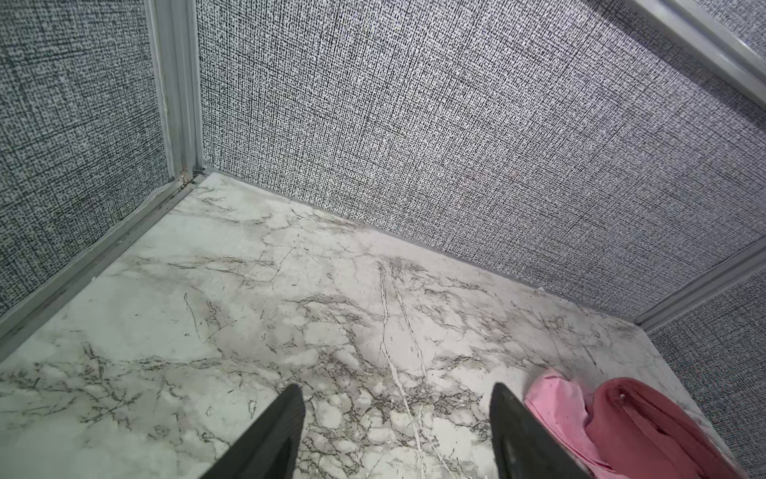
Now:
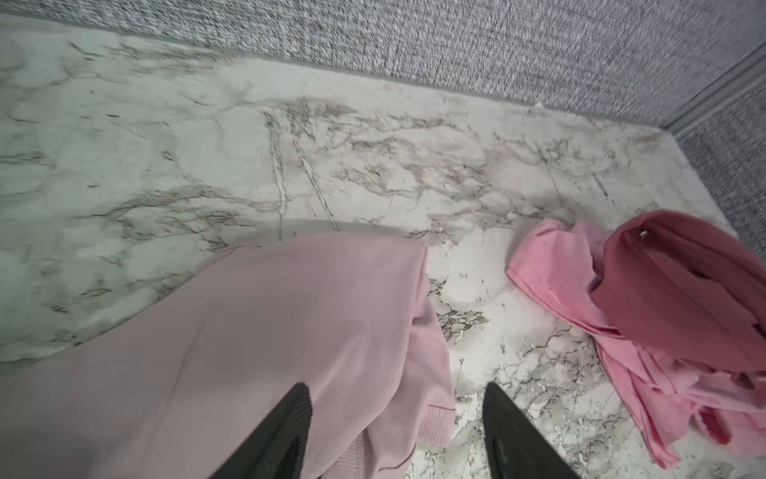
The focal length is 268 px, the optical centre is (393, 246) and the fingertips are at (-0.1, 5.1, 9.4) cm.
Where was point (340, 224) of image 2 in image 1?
[417, 339]
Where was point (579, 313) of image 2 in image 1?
[579, 446]
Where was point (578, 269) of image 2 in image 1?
[575, 409]
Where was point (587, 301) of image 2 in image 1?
[584, 435]
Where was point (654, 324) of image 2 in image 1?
[631, 460]
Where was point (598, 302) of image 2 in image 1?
[591, 437]
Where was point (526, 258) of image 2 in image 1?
[538, 394]
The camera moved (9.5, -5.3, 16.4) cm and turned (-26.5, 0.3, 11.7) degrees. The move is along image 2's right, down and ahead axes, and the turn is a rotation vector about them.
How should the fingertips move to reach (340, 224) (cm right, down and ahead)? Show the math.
Same point in image 1: (417, 339)
Lens distortion: small
Without the rotation = (417, 339) rotated by (26.5, -0.3, -11.7) degrees = (420, 206)
Disparity in x = 420 − 340 = 80 px
Pixels from centre = 420 − 393 = 27 px
Depth = (focal length × move right − pixels from centre × move ahead) / disparity = (268 × 9.5 − 27 × 16.4) / 80 = (2546 − 442.8) / 80 = 2103.2 / 80 = 26.3 cm
Right of the camera ≈ -5.3 cm
Down from the camera ≈ -2.0 cm
Offset = (right, down, depth) − fingertips = (-5.3, -2.0, 26.3) − (-0.1, 5.1, 9.4) = (-5.2, -7.1, 16.9) cm
Between the fingers? no
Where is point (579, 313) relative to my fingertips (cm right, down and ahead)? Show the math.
Same point in image 1: (579, 446)
Lens distortion: small, but non-square pixels can throw off triangulation
Depth ≈ 27.1 cm
Right of the camera ≈ 18.8 cm
Down from the camera ≈ 6.3 cm
Offset = (right, down, depth) − fingertips = (18.8, 6.3, 27.1) − (-0.1, 5.1, 9.4) = (18.9, 1.2, 17.7) cm
Between the fingers? no
